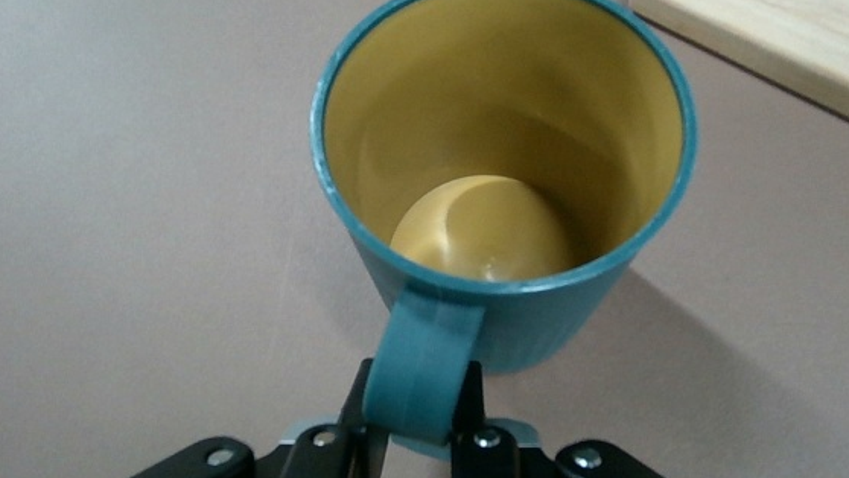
The real-world distance between the cup seen at (504,119) and the teal handle seen at (426,347) is approximately 9 cm.
The estimate for the length of the teal handle is 3 cm.
The span of the teal handle from edge to edge is 2 cm.
Weighing the teal handle against the cup for camera distance, the nearer is the teal handle.
